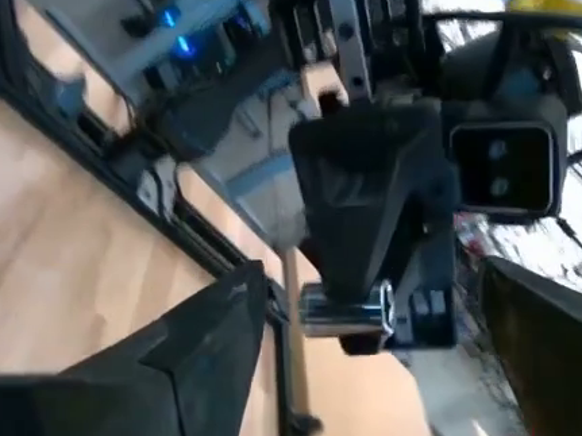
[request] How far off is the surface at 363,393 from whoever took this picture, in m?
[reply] approx. 0.953 m
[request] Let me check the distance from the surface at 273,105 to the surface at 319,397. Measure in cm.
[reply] approx. 301.5 cm
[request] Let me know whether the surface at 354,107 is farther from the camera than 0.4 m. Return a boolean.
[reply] false
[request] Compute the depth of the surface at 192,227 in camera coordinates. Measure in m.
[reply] approx. 0.637 m
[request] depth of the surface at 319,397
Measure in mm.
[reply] approx. 770 mm
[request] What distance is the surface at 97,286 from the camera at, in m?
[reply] approx. 0.463 m
